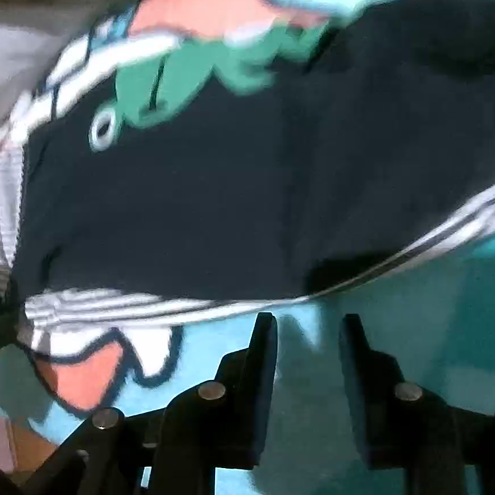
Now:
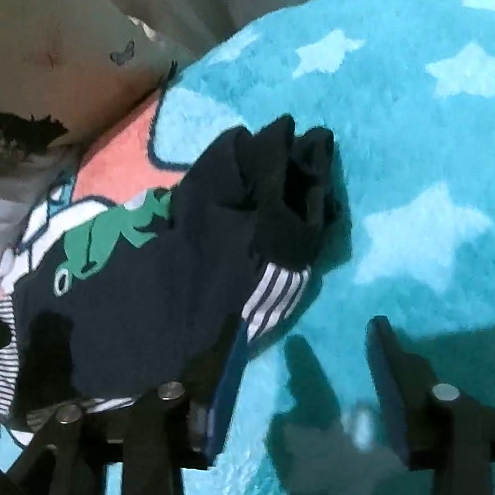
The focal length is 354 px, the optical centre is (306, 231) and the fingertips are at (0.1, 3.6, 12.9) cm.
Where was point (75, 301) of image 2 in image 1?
[121, 158]
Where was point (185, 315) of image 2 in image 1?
[329, 201]
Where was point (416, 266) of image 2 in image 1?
out of view
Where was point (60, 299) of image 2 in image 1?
[97, 153]
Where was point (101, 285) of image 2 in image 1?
[168, 139]
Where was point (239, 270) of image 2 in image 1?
[455, 152]
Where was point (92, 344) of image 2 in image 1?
[141, 217]
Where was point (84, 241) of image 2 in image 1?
[150, 75]
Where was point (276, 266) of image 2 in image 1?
out of view
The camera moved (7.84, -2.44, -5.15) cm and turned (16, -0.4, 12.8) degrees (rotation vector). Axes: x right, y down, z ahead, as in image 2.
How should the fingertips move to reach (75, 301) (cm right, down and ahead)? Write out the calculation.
Same point in image 1: (121, 158)
Lens distortion: too large to triangulate
Depth ≈ 23.6 cm
Right of the camera ≈ -18.5 cm
Down from the camera ≈ 5.7 cm
From the fingertips = (right, down, depth) - fingertips = (-18.5, 5.7, 23.6) - (0.1, 3.6, 12.9) = (-18.6, 2.1, 10.7) cm
Between the fingers? no
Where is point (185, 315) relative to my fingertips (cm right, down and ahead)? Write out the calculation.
Same point in image 1: (329, 201)
Lens distortion: small
Corrected for the turn = (329, 201) rotated by (-16, 0.4, -12.8) degrees = (336, 295)
Shift in x = 336 - 185 = 151 px
Pixels from centre = 336 - 306 = 30 px
Depth = (focal length × move right - pixels from centre × move ahead) / shift = (354 × 7.84 - 30 × (-5.15)) / 151 = (2775.36 - (-154.5)) / 151 = 2929.86 / 151 = 19.4 cm
Right of the camera ≈ -7.1 cm
Down from the camera ≈ 4.9 cm
From the fingertips = (right, down, depth) - fingertips = (-7.1, 4.9, 19.4) - (0.1, 3.6, 12.9) = (-7.2, 1.3, 6.5) cm
Between the fingers? no
